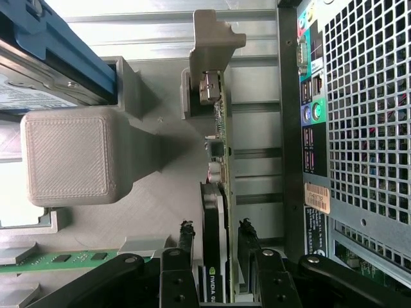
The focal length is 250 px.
Operator: Find the real distance, not the image one, between the grey holder near <208, 38> and the gpu near <214, 193>. Report lengths in cm.
Robot: 8.1 cm.
Operator: what depth is the grey holder near <208, 38> at
Report lengths in cm.
Robot: 9.0 cm.
Operator: I'd like the distance from the camera to the gpu near <214, 193>. Report lengths in cm.
Robot: 14.1 cm.
